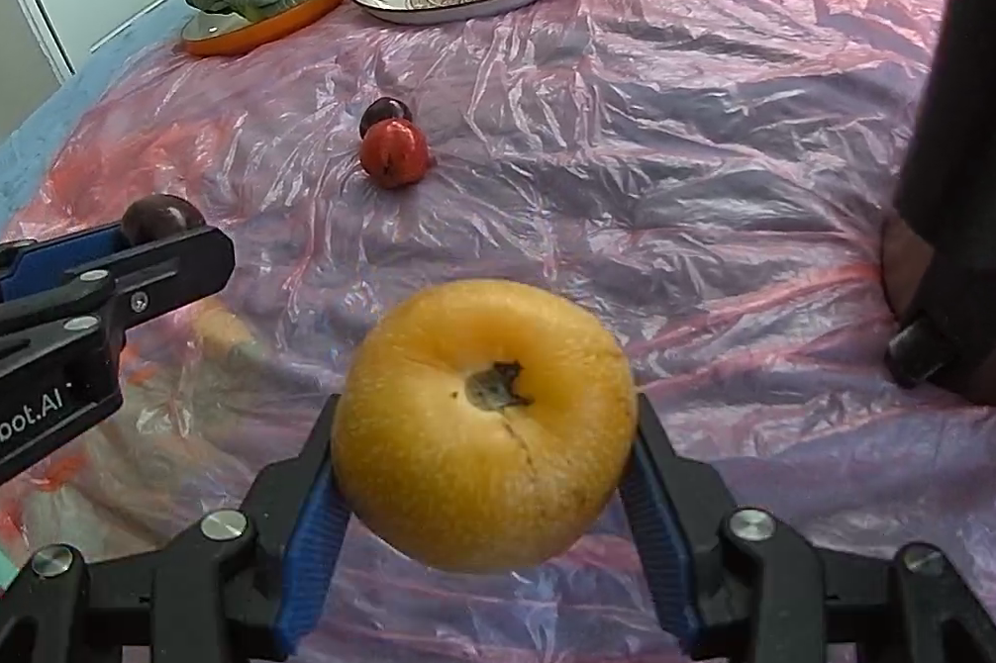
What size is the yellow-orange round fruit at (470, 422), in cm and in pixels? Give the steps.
True size: about 4.7 cm
Opposite edges: (346, 381), (620, 473)
Size in pixels = sqrt((620 - 346)^2 + (473 - 381)^2) = 289 px
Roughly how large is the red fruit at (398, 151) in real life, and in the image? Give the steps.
True size: about 3.3 cm
Opposite edges: (360, 162), (427, 144)
Size in pixels = sqrt((427 - 360)^2 + (162 - 144)^2) = 69 px
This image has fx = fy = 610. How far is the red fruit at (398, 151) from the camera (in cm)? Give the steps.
Depth = focal length * true size / size in pixels = 610 * 3.3 / 69 = 29.2 cm
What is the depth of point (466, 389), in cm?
9.1
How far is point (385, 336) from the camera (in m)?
0.10
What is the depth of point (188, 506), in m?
0.18
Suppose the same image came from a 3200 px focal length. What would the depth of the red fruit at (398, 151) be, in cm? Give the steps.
Depth = focal length * true size / size in pixels = 3200 * 3.3 / 69 = 153.0 cm
